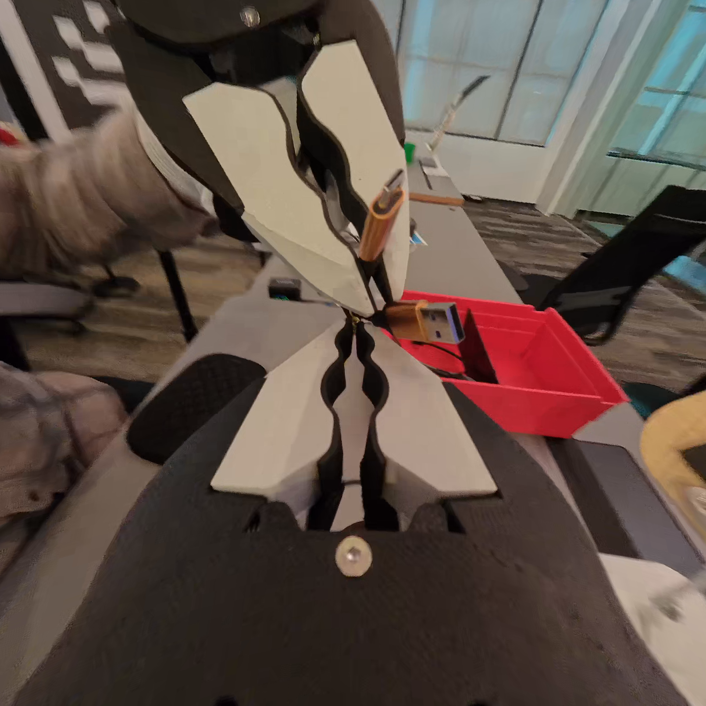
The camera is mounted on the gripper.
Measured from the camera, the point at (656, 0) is 3.00 m away.
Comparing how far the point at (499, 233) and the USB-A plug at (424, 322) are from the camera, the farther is the point at (499, 233).
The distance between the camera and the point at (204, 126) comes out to 0.10 m.
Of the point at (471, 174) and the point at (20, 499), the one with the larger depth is the point at (471, 174).
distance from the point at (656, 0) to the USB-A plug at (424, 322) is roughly 5.51 m
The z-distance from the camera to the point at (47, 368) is 1.37 m.
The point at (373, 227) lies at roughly 0.08 m from the camera.
